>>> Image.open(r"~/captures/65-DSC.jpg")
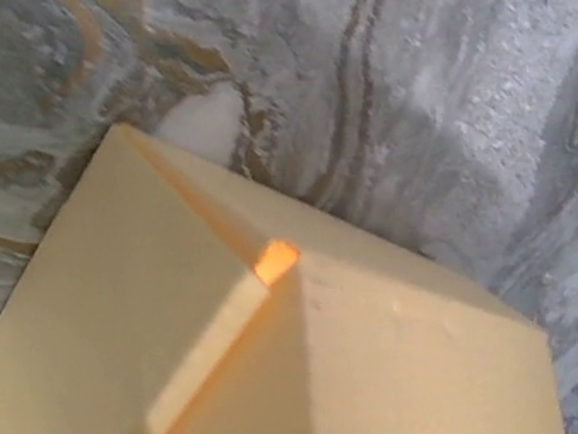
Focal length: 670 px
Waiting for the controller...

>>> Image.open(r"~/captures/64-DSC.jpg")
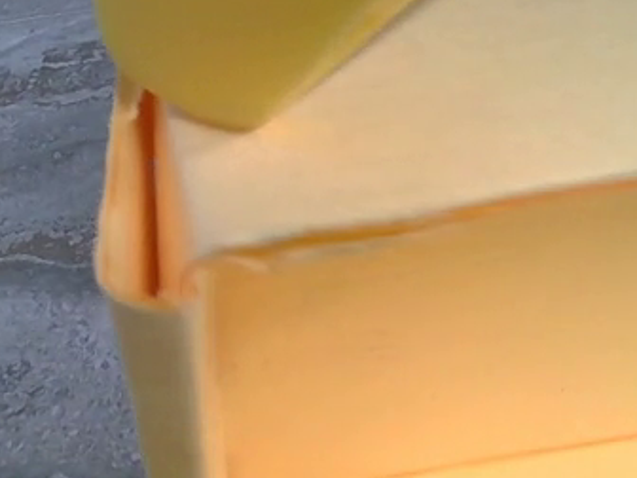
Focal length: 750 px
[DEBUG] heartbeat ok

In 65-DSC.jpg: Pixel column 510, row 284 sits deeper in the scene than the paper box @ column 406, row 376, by 19.0 cm.
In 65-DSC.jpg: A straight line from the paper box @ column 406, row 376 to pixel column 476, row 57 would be 9.5 cm long.
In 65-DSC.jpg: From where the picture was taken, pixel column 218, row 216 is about 9.5 cm away.
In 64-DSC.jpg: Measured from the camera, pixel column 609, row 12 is 7.5 cm away.
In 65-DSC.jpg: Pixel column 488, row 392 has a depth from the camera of 13.9 cm.
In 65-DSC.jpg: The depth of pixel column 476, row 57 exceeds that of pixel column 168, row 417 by 7.9 cm.
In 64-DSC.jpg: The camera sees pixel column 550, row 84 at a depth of 6.7 cm.
